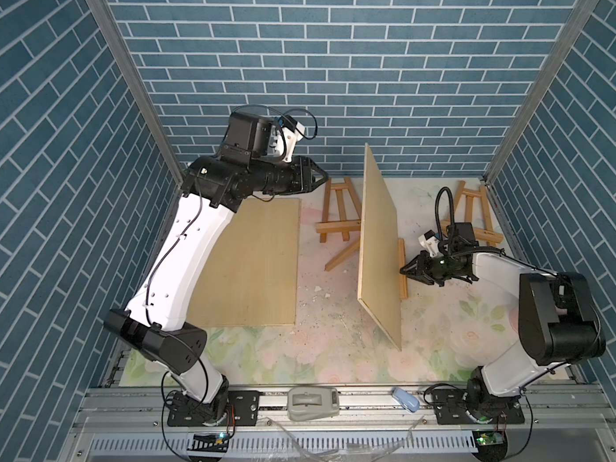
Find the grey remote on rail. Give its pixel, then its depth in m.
(304, 402), 0.731 m
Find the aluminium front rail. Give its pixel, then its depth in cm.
(371, 426), 73.6 cm
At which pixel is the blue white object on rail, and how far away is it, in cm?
(409, 401), 74.7 cm
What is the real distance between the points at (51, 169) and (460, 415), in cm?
103.9
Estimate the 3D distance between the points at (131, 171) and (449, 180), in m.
1.087
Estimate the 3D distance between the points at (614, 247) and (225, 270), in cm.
99.0
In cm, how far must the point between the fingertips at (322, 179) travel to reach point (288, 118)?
14.2
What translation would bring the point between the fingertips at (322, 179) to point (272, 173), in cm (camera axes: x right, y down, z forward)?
-8.5, 0.1, -11.6
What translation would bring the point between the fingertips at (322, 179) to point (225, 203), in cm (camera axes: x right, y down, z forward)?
-13.4, 5.2, -21.8
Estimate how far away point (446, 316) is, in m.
0.901
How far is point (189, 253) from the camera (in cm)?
43.3
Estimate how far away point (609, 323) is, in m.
0.757
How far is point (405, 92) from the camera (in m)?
1.002
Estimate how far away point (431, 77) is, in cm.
96.2
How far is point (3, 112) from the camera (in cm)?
57.1
